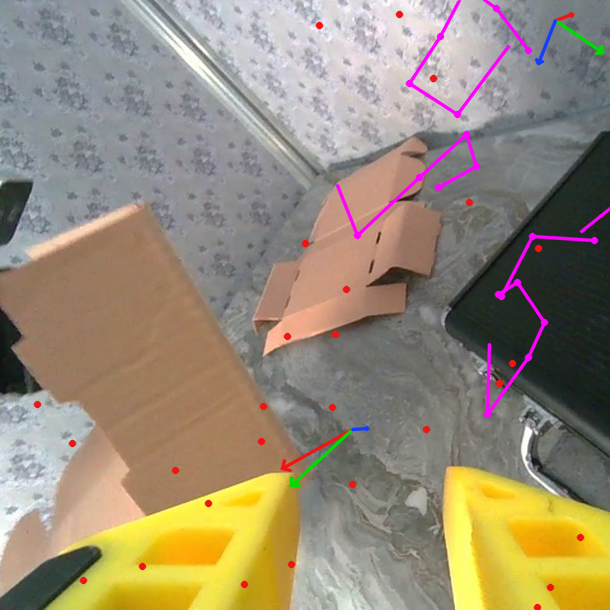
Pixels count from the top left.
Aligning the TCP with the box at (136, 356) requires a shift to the left.
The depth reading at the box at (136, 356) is 13 cm.
